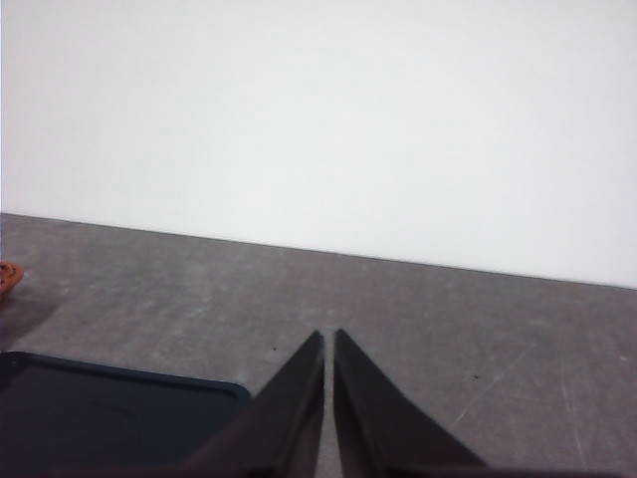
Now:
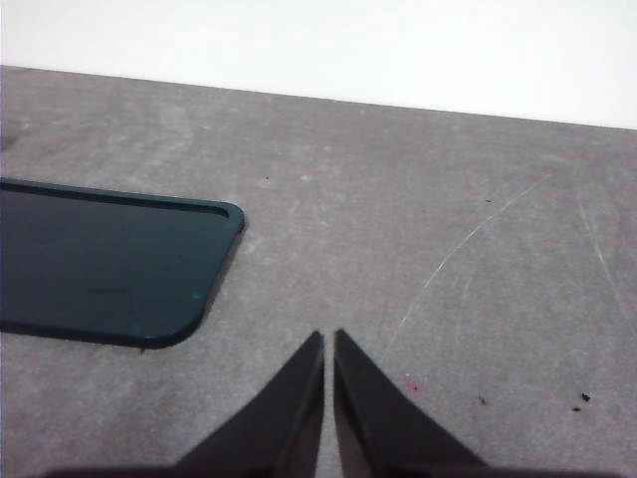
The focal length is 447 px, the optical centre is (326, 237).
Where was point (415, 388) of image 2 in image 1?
out of view
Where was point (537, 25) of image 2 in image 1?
[518, 198]
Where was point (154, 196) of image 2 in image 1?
[173, 376]
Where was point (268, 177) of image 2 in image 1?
[275, 349]
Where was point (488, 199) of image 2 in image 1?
[476, 375]
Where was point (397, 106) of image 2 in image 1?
[396, 259]
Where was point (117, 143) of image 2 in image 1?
[144, 310]
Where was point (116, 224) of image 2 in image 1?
[138, 409]
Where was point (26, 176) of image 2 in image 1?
[62, 351]
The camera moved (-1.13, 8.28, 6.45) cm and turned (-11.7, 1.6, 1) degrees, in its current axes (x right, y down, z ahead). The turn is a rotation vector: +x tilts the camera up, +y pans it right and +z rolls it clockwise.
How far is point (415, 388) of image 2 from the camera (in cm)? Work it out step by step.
In image 1: out of view, so can't triangulate
Estimated depth ≈ 25.3 cm
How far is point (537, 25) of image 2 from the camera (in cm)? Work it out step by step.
In image 1: (518, 198)
Lens distortion: small
Corrected for the turn = (518, 198) rotated by (11.7, -1.6, -1) degrees = (509, 101)
Parallax in y = 101 - 25 = 76 px
Pixels from centre = 101 - 237 = -136 px
Depth = (focal length · move down - pixels from centre · move ahead) / parallax = (447 · 8.28 - (-136) · 6.45) / 76 = (3701.16 - (-877.2)) / 76 = 4578.36 / 76 = 60.2 cm
